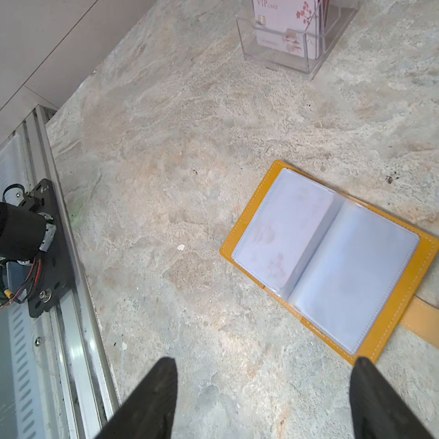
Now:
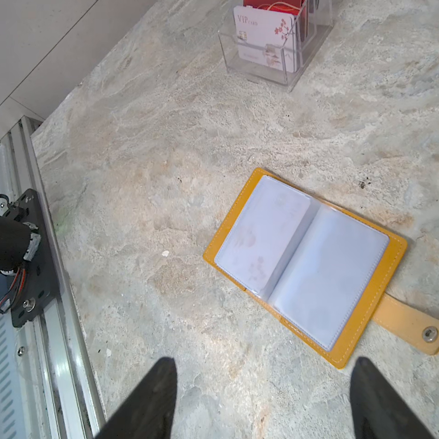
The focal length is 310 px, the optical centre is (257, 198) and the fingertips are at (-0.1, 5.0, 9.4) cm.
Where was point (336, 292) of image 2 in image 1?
[362, 294]
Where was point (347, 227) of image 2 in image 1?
[373, 225]
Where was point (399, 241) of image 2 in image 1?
[431, 240]
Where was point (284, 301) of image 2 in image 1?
[305, 300]
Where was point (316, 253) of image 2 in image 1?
[339, 251]
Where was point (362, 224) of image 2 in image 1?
[389, 222]
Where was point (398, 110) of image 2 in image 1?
[429, 99]
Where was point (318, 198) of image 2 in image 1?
[342, 193]
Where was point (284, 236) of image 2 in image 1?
[306, 232]
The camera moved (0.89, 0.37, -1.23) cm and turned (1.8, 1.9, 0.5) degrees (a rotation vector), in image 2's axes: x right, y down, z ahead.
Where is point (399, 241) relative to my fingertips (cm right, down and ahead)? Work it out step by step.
In image 1: (431, 240)
Lens distortion: small
Corrected for the turn = (431, 240) rotated by (-1.8, -1.9, -0.5) degrees = (419, 248)
Parallax in x = 419 − 399 = 20 px
Pixels from centre = 419 − 257 = 162 px
Depth = (focal length × move right − pixels from centre × move ahead) ÷ parallax = (310 × 0.89 − 162 × (-1.23)) ÷ 20 = (275.9 − (-199.26)) ÷ 20 = 475.16 ÷ 20 = 23.8 cm
Right of the camera ≈ 11.0 cm
Down from the camera ≈ 3.1 cm
Offset = (right, down, depth) − fingertips = (11.0, 3.1, 23.8) − (-0.1, 5.0, 9.4) = (11.1, -1.9, 14.4) cm
Between the fingers? no
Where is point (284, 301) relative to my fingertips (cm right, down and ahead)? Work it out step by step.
In image 1: (305, 300)
Lens distortion: small
Corrected for the turn = (305, 300) rotated by (-1.8, -1.9, -0.5) degrees = (296, 310)
Parallax in x = 296 − 284 = 12 px
Pixels from centre = 296 − 257 = 39 px
Depth = (focal length × move right − pixels from centre × move ahead) ÷ parallax = (310 × 0.89 − 39 × (-1.23)) ÷ 12 = (275.9 − (-47.97)) ÷ 12 = 323.87 ÷ 12 = 27.0 cm
Right of the camera ≈ 2.4 cm
Down from the camera ≈ 8.3 cm
Offset = (right, down, depth) − fingertips = (2.4, 8.3, 27.0) − (-0.1, 5.0, 9.4) = (2.5, 3.3, 17.6) cm
Between the fingers? no
